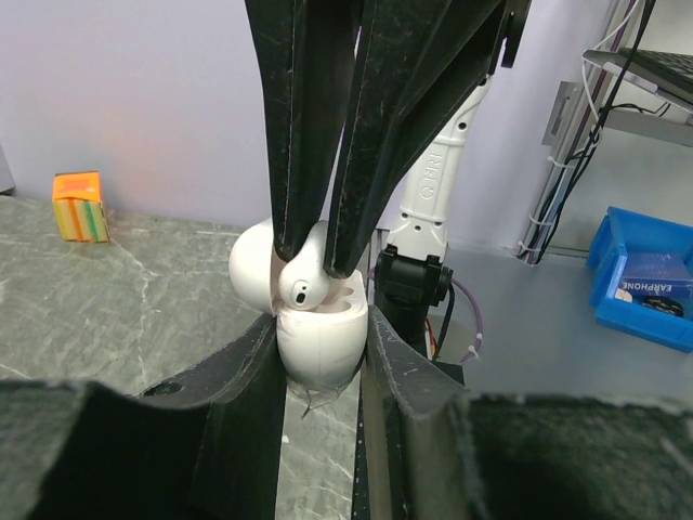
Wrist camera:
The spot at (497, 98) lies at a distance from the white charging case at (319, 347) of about 68.9 centimetres.
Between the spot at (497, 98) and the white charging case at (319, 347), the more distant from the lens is the spot at (497, 98).
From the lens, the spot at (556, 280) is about 73.8 centimetres away.
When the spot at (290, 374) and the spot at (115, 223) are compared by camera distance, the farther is the spot at (115, 223).
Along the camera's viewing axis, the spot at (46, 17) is 66.7 centimetres out.
